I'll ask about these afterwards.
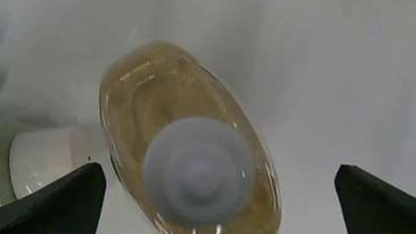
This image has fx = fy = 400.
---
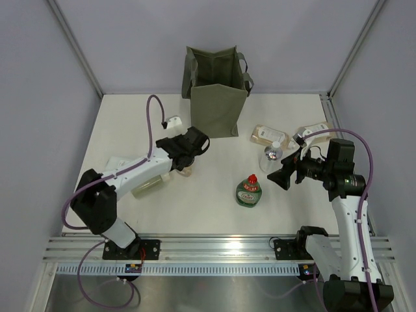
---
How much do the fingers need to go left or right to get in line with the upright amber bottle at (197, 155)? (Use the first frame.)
Left: 7mm

